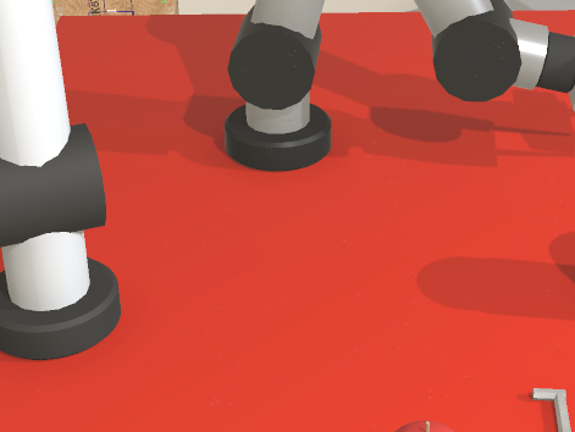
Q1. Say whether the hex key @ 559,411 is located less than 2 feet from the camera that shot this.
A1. no

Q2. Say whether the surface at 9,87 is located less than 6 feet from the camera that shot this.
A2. yes

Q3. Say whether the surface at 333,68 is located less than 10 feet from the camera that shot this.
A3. yes

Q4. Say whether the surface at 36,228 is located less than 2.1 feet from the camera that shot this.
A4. no

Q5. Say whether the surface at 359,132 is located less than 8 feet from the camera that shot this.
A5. yes

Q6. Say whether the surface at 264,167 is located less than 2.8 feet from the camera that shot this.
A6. no

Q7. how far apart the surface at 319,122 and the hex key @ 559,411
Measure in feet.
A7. 1.6 feet

